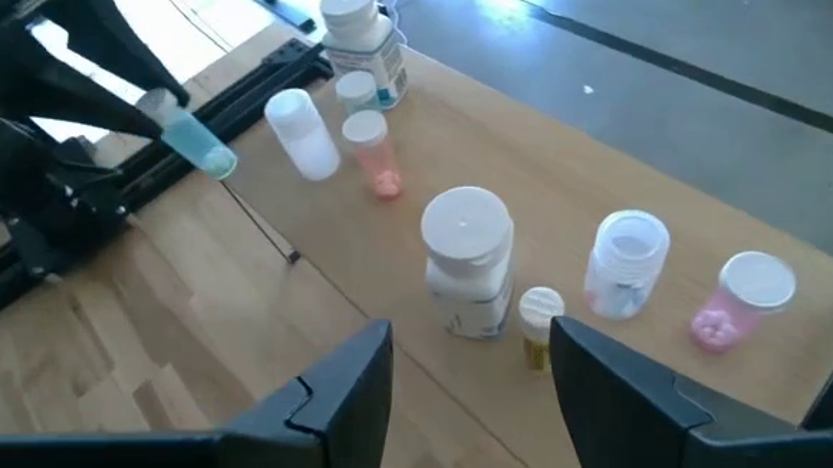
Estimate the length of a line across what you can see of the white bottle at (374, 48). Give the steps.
Physical size ≈ 5.3 cm
Edge pixels: (330, 59), (399, 42)
Apparent size = √((399 - 330)² + (59 - 42)²) = 71 px
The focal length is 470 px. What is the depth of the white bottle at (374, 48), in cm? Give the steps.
Distance from the camera = focal length × physical size / apparent size = 470 × 5.3 / 71 = 35.1 cm
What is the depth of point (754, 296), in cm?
18.9
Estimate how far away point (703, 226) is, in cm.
27.7
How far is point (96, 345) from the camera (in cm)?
48.9
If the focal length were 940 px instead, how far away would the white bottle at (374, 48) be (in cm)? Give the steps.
Distance from the camera = focal length × physical size / apparent size = 940 × 5.3 / 71 = 70.2 cm
